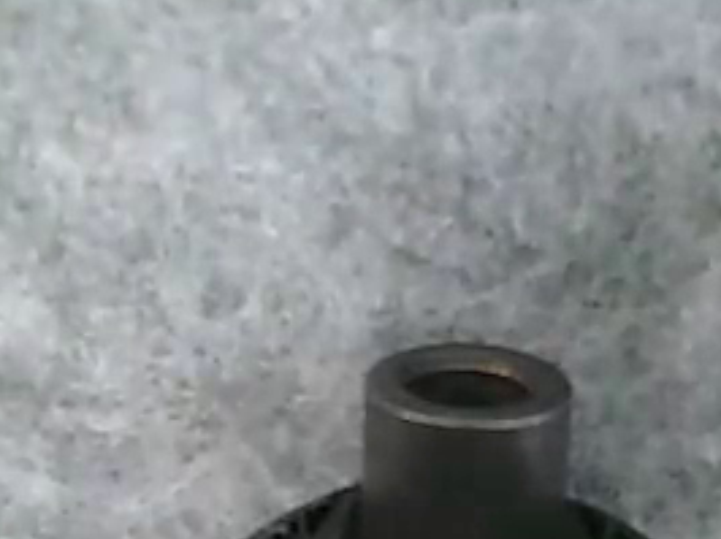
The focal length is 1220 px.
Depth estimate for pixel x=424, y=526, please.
I'd say 10.7 cm.
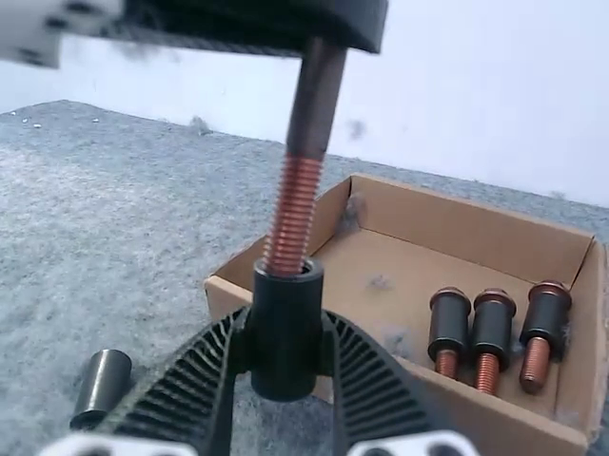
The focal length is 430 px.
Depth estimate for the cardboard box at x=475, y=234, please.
I'd say 26.7 cm.
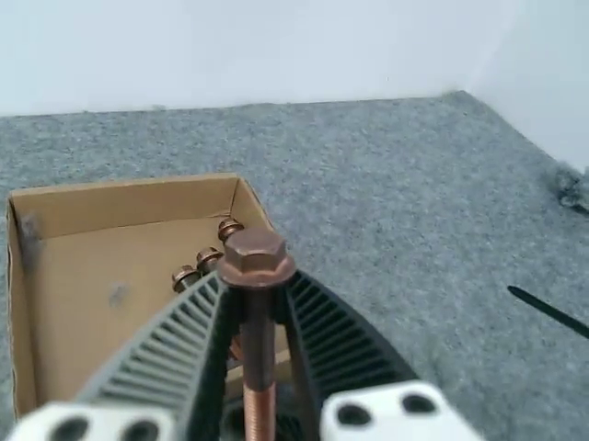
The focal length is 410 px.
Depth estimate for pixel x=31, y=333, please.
I'd say 24.2 cm.
